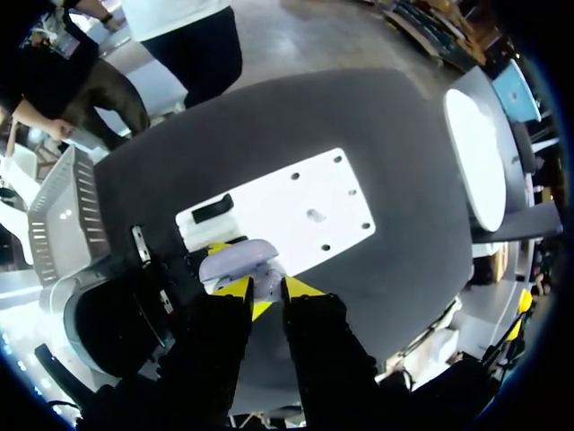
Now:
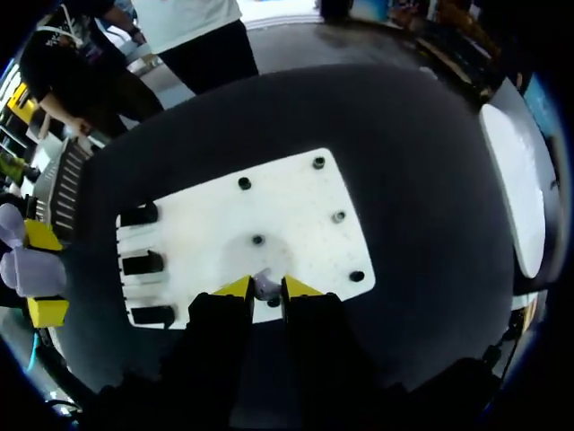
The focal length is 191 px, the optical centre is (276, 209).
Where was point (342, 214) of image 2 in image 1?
[354, 191]
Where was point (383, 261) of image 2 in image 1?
[377, 216]
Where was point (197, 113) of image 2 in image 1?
[232, 115]
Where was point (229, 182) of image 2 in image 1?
[282, 176]
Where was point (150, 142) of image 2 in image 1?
[187, 142]
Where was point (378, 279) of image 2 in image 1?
[377, 227]
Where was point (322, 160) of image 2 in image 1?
[340, 157]
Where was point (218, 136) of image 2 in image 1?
[260, 139]
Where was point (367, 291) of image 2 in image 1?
[371, 234]
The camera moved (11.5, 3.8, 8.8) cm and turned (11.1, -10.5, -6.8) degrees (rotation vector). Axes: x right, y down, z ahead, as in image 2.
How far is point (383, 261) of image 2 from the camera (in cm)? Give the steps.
Match in image 1: (377, 216)
Lens distortion: too large to triangulate
Depth: about 16.7 cm
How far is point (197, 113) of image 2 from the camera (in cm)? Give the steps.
Match in image 1: (232, 115)
Lens distortion: too large to triangulate
Depth: about 24.3 cm
